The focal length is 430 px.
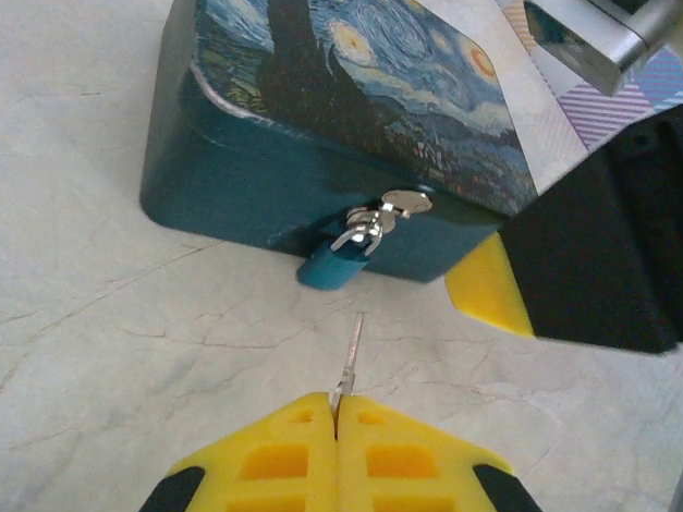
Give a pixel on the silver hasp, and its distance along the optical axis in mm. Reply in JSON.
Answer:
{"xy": [390, 208], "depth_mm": 167}

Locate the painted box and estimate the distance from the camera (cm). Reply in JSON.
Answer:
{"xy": [317, 128], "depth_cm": 13.6}

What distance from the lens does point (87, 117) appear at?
0.562 feet

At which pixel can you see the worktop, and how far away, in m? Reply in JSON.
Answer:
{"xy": [123, 344], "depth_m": 0.144}

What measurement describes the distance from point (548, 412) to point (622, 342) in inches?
7.01

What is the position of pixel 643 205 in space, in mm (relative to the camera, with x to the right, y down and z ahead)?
(85, -14, 120)

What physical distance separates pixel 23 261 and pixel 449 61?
205 millimetres

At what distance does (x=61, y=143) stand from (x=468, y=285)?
6.35 inches

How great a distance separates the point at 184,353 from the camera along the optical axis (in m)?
0.155

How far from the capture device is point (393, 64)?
18.3cm

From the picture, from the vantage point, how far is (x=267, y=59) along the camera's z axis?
13.5 centimetres

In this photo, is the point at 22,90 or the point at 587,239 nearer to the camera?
the point at 587,239

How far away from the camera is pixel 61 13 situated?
0.607 feet

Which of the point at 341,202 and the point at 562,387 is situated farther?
the point at 562,387

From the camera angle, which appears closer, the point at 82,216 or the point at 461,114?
the point at 82,216

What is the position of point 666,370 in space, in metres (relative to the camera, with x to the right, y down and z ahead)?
(0.312, 0.110, 0.412)

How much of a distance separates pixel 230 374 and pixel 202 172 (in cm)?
7.6

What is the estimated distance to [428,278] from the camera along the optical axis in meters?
0.243

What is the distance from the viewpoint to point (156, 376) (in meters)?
0.146

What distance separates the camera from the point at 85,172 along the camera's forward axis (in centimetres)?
16.1

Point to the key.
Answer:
(350, 349)
